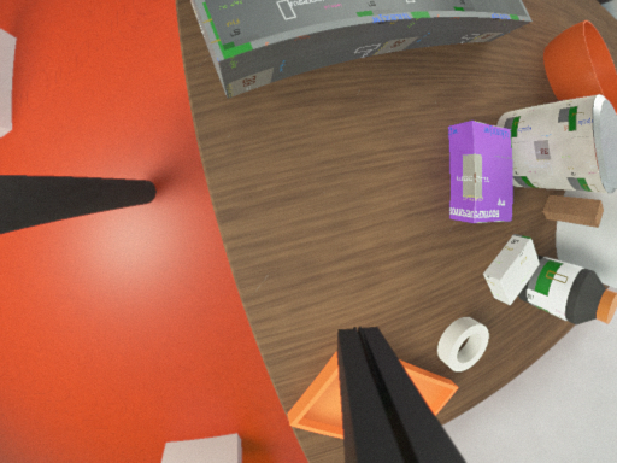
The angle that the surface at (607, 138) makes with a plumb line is 90 degrees.
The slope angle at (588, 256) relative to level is 88 degrees.
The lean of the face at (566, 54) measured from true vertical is 9 degrees.
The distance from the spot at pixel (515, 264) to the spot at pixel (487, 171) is 4 inches.
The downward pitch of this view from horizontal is 76 degrees.
